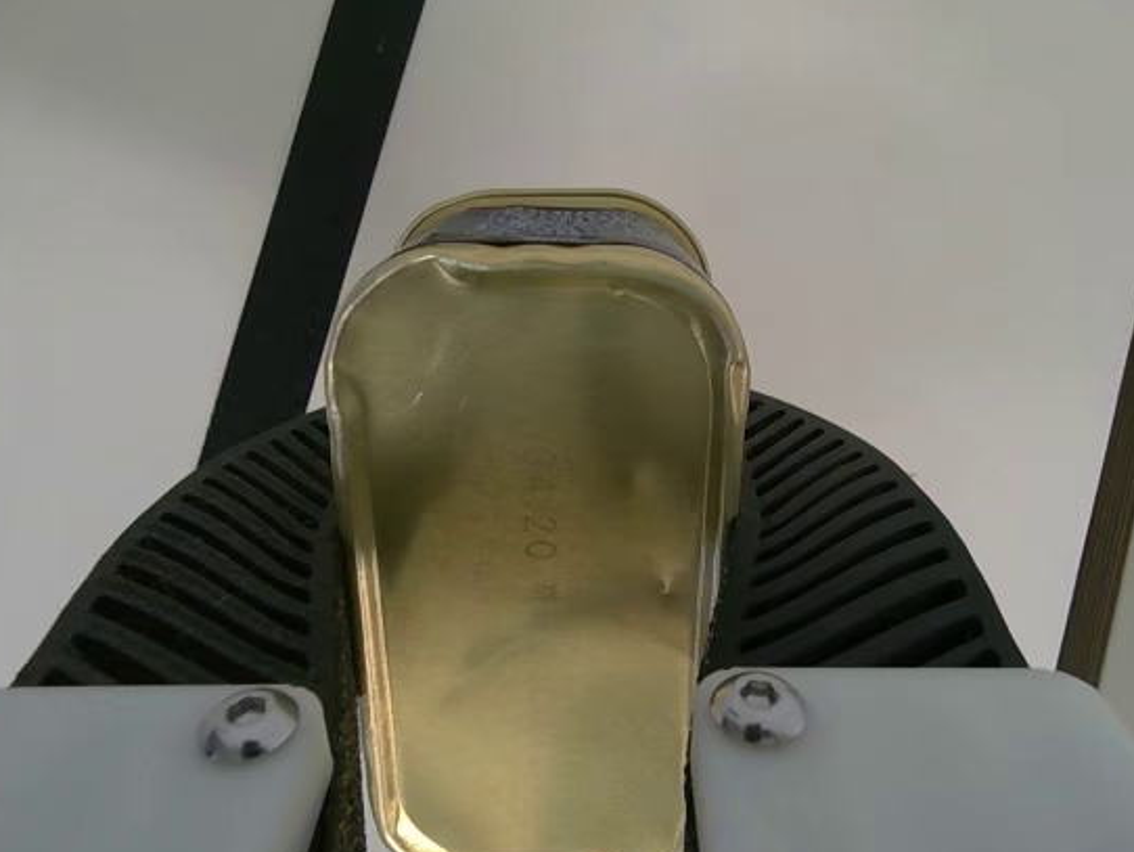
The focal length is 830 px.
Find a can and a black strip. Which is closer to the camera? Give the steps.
Can: pixel (534, 562), depth ≈ 9.7 cm
Black strip: pixel (316, 225), depth ≈ 24.3 cm
Compare the depths: 9.7 < 24.3
Closer to the camera: can
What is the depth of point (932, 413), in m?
0.30
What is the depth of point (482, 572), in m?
0.10
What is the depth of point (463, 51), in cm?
25.3
